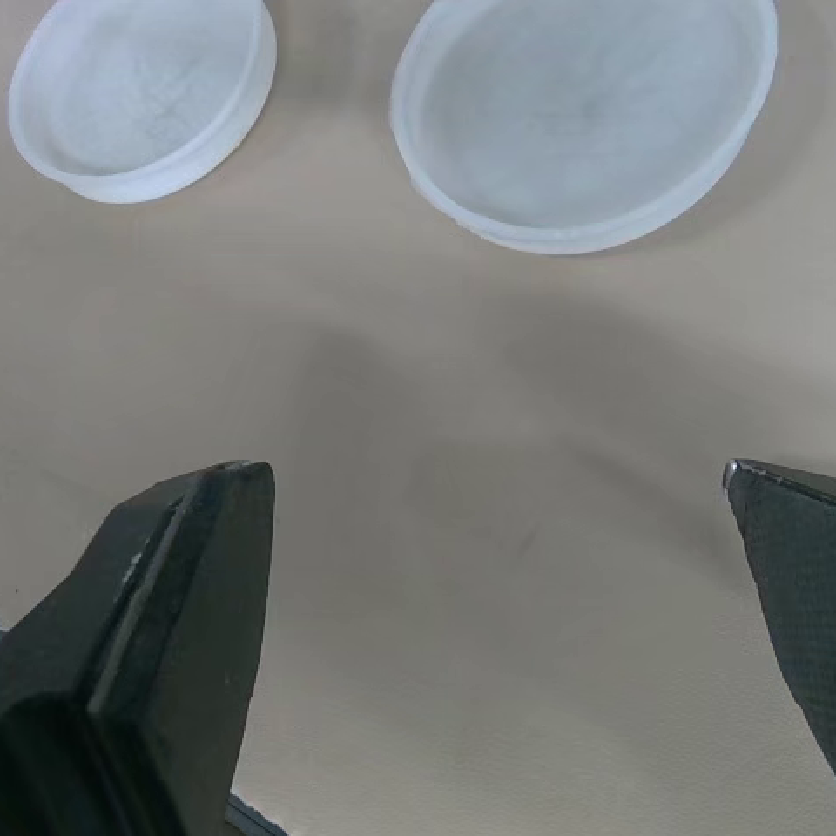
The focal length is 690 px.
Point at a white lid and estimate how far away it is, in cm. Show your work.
Position in the image: (563, 126)
Edge pixels: (392, 127), (751, 127)
Apparent size = 751 - 392 = 359 px
True size ≈ 6.6 cm
Depth = focal length * true size / apparent size = 690 * 6.6 / 359 = 12.7 cm
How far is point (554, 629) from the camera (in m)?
0.107
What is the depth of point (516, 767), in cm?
10.3
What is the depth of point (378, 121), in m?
0.141
